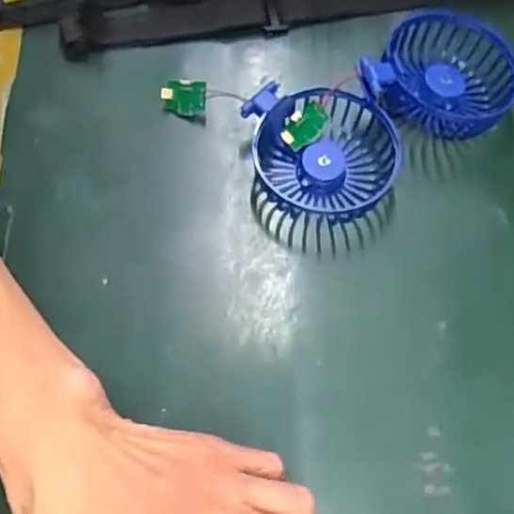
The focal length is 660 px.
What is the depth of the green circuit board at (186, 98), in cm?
44.1
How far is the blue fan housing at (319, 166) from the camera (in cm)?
41.8
